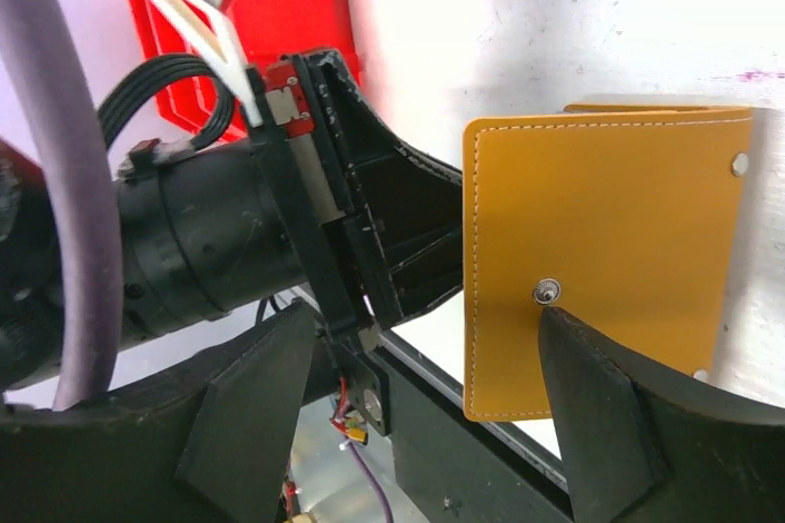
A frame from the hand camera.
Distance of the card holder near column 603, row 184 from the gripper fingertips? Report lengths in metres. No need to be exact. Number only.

0.06

